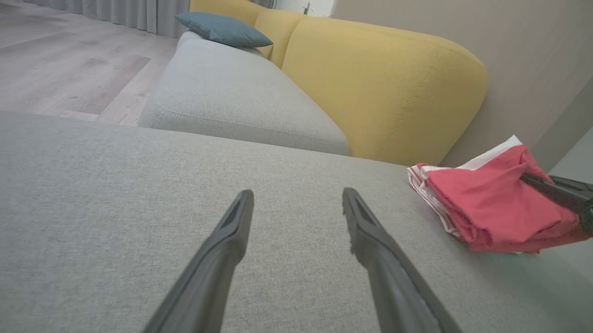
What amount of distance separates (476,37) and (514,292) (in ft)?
2.706

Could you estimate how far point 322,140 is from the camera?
2.103 feet

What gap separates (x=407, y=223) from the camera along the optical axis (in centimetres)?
31.1

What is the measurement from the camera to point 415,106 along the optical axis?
0.603m

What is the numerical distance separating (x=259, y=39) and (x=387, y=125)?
1286 mm

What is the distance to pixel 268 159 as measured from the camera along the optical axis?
0.354 metres

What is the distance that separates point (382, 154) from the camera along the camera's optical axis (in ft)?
2.245

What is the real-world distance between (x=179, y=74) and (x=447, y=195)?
0.719 meters

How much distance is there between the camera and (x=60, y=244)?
154 millimetres

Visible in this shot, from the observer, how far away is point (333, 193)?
1.037 ft

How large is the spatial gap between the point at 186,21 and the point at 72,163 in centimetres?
162.5

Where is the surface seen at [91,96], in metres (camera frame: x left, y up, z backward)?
(1.007, 0.395, -1.067)

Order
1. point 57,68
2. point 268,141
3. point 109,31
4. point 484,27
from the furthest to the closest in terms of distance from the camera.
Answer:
1. point 109,31
2. point 57,68
3. point 484,27
4. point 268,141

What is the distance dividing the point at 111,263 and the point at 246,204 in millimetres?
136

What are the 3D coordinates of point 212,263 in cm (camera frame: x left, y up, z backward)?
(2.5, -2.6, -6.6)

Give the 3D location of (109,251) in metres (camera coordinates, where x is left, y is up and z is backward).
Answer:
(0.138, -0.055, -0.161)

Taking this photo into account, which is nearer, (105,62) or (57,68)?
(57,68)

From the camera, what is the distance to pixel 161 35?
285.9 cm

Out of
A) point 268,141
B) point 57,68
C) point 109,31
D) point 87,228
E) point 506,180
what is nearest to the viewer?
point 87,228

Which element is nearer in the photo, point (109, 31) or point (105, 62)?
point (105, 62)

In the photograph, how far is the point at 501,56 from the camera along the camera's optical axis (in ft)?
2.143

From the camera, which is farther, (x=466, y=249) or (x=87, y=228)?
(x=466, y=249)

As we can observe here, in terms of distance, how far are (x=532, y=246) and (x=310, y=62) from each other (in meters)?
1.092
